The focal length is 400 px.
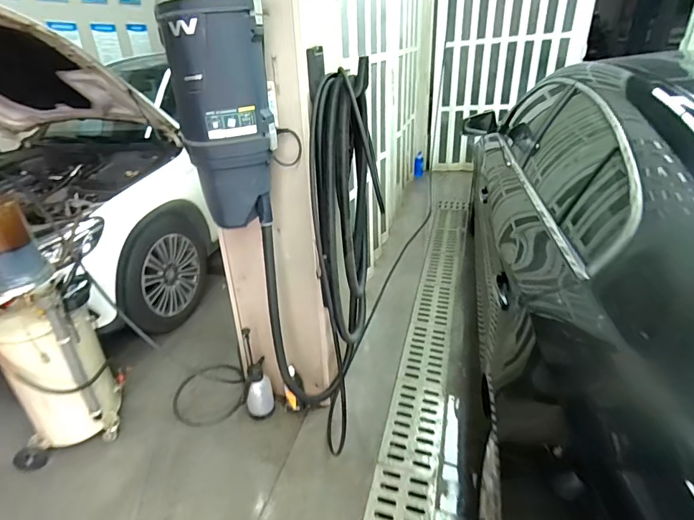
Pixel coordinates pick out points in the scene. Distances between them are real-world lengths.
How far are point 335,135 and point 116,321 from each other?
1466 millimetres

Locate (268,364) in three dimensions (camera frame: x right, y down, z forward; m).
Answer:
(-0.394, 0.515, 1.940)

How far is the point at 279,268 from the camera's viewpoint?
1.634 metres

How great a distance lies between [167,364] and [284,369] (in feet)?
3.028

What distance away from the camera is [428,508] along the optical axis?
1.589 metres

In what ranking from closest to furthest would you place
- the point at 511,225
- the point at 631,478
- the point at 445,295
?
1. the point at 631,478
2. the point at 511,225
3. the point at 445,295

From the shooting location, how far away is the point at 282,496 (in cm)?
160.4

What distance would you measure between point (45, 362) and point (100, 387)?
0.929ft

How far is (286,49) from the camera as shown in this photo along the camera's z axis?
124.3 centimetres

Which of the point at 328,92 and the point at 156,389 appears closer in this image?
the point at 328,92

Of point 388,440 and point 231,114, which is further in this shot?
point 388,440

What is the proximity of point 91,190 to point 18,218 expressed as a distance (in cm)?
94.4

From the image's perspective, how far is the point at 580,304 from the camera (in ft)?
4.139

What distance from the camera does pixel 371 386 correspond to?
2504 millimetres

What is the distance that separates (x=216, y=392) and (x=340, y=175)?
136.5 cm

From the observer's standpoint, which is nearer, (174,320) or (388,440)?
(388,440)

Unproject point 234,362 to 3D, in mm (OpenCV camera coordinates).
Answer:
(-674, 605, 2308)

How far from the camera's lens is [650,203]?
1045 millimetres

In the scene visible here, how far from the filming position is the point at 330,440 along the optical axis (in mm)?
1784

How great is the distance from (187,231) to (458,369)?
1863 mm

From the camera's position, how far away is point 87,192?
2.262 m

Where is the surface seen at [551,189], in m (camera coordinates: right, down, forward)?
(1.055, -0.370, 2.185)

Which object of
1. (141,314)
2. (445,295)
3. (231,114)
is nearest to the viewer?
(231,114)
